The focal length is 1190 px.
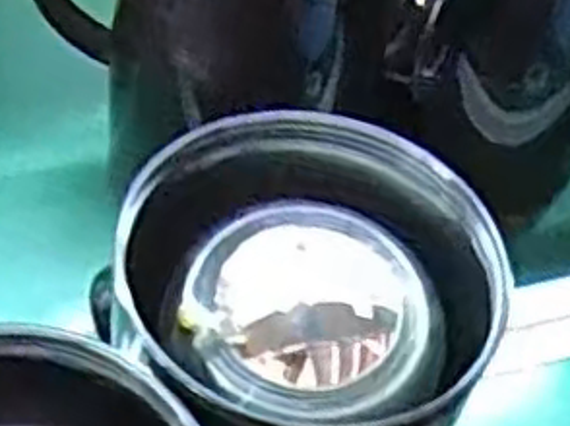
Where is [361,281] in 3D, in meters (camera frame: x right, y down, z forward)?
(0.028, 0.025, 0.440)

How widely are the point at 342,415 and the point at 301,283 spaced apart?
56 millimetres

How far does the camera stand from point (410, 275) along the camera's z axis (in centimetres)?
42.3

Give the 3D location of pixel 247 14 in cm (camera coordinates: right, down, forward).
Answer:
(-1.7, -8.5, 51.8)

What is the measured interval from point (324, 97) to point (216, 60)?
2.22 inches

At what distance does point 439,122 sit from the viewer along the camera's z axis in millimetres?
629

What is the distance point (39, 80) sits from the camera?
25.99 inches

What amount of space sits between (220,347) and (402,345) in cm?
6.4

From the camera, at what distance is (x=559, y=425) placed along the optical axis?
0.573m

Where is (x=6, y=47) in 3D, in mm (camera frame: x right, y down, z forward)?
(-154, -92, 660)

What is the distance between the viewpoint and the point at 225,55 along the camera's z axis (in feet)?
1.725

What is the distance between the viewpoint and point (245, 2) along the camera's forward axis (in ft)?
1.685

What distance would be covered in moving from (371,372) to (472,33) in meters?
0.244

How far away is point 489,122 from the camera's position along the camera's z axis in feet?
2.044

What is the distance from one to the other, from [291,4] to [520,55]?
0.135 metres

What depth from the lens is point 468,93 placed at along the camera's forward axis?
0.617 meters

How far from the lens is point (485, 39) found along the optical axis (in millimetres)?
596
